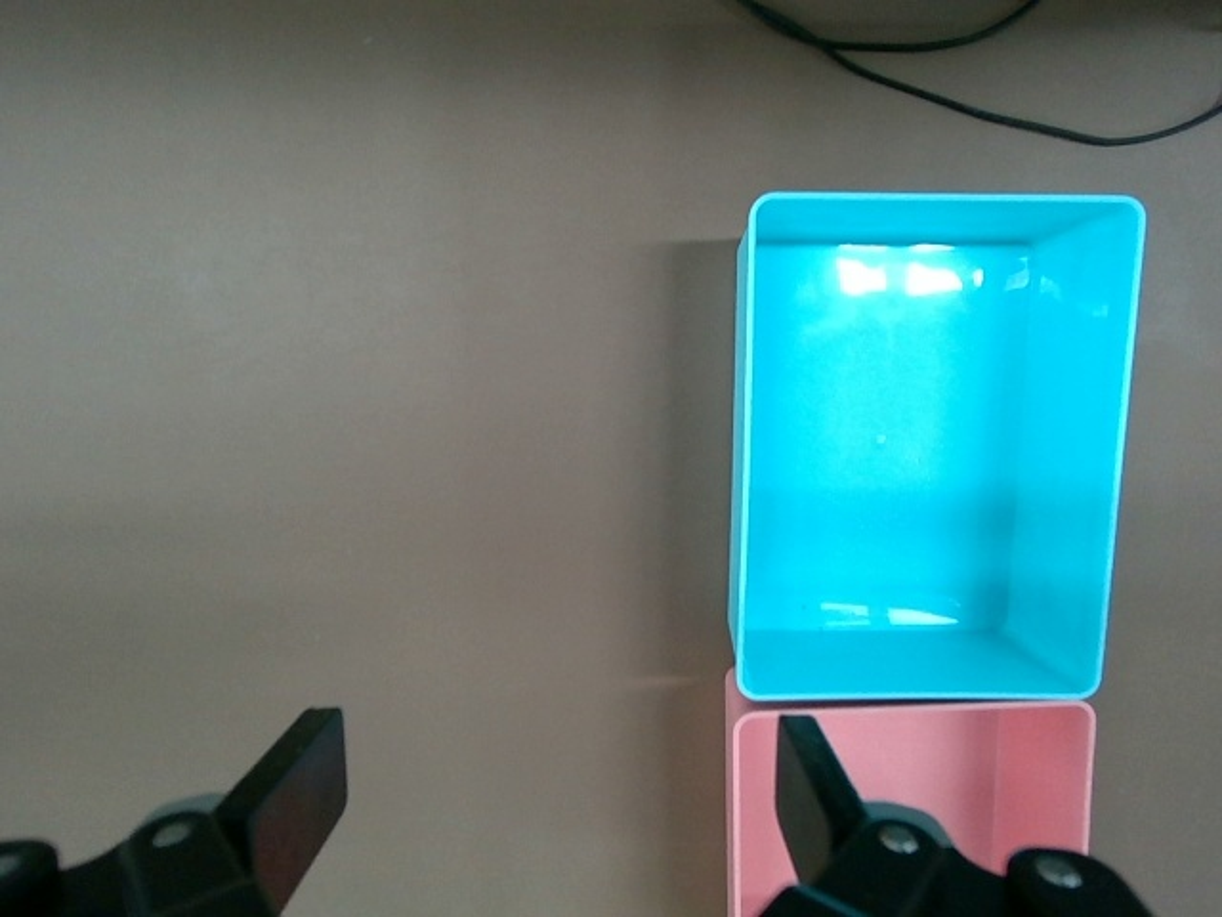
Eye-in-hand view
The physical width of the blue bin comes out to 24.3 cm.
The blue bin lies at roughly 55.3 cm from the camera.
